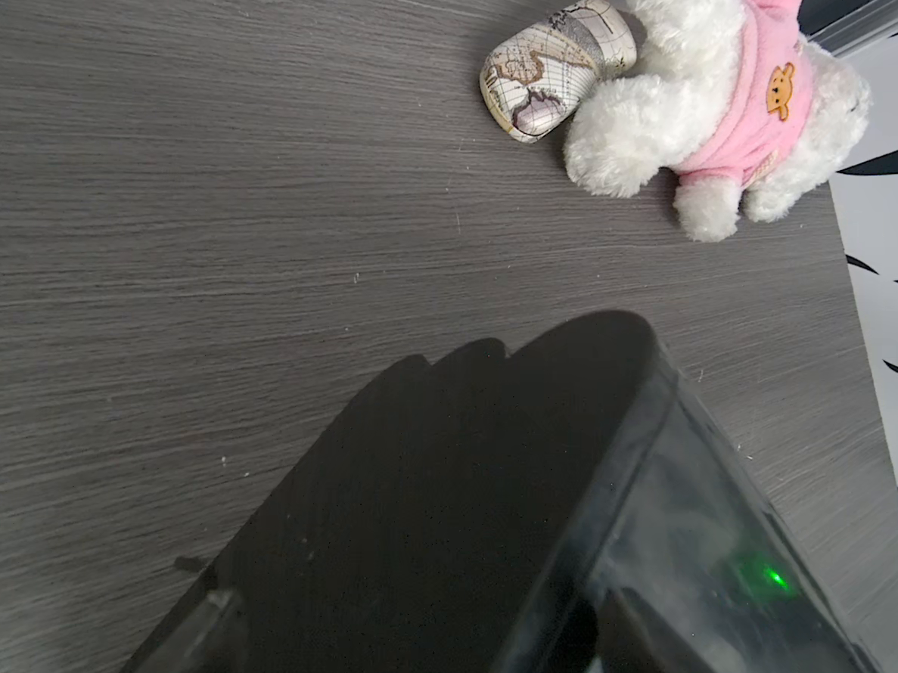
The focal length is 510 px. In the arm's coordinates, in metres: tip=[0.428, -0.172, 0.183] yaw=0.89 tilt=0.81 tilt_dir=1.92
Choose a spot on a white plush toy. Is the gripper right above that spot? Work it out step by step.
White plush toy: at (744, 110)
Going straight down, the gripper lands at: (243, 515)
Offset right in the image ≈ 0.335 m
Offset up in the image ≈ 0.262 m
Image right, in the arm's axes = (cos(yaw), sin(yaw)) = (cos(0.89), sin(0.89)) = (0.629, 0.777)
Image up, in the arm's axes = (-sin(yaw), cos(yaw)) = (-0.777, 0.629)
Move = offset right · image right + offset up · image up = 0.335 · (0.629, 0.777) + 0.262 · (-0.777, 0.629) = (0.007, 0.425) m
Target = tip + move = (0.428, -0.172) + (0.007, 0.425) = (0.435, 0.253) m
Length of the move = √(0.007² + 0.425²) = 0.425 m
Lined up (within 0.02 m)? 0.425 ≥ 0.02, so no
